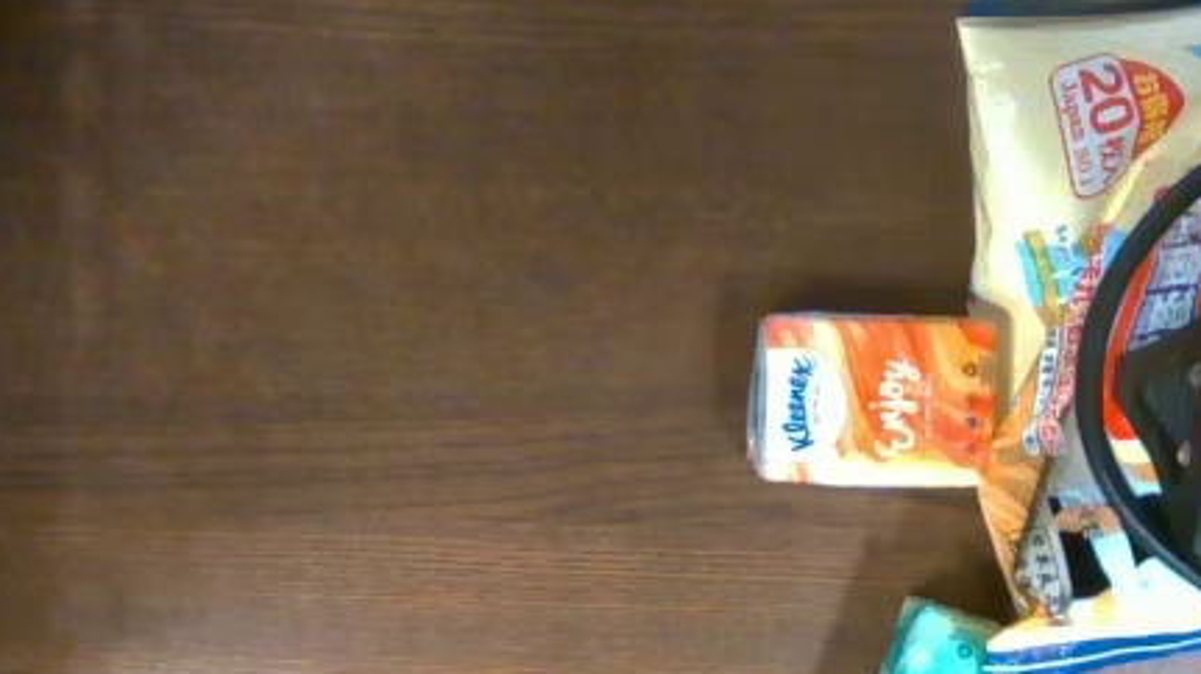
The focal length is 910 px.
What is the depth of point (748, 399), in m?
0.31
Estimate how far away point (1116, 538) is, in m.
0.27
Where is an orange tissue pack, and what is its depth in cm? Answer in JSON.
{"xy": [876, 385], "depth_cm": 28.9}
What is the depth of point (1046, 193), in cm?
27.3
